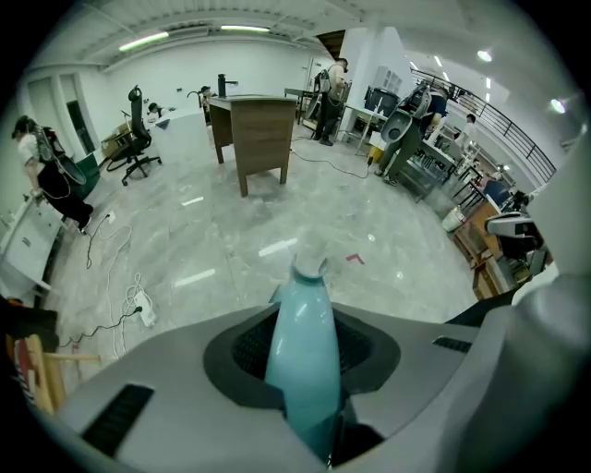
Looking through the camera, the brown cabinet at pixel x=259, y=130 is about 31.0 inches away.
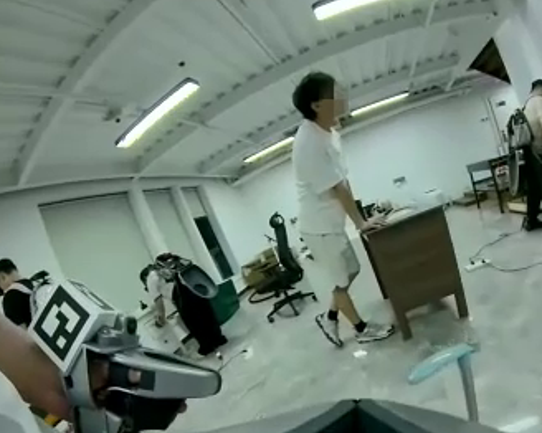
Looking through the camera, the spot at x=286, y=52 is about 114.8 inches away.
